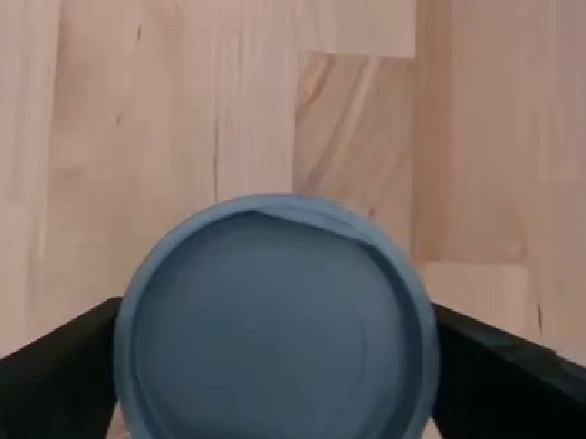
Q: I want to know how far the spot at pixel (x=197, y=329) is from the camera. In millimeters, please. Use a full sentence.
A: The distance between the lens and the spot at pixel (x=197, y=329) is 90mm.
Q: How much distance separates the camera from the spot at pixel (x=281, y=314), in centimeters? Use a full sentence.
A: The spot at pixel (x=281, y=314) is at a depth of 9cm.
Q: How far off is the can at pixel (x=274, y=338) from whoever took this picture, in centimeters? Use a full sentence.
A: The range from the camera to the can at pixel (x=274, y=338) is 9cm.
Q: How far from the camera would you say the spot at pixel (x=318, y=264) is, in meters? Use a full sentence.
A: From the viewpoint of this photo, the spot at pixel (x=318, y=264) is 0.09m away.
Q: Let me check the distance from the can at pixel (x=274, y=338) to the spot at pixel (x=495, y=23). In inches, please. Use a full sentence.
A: The spot at pixel (x=495, y=23) lies at a distance from the can at pixel (x=274, y=338) of about 6in.
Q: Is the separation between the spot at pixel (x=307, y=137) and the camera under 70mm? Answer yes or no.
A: No.
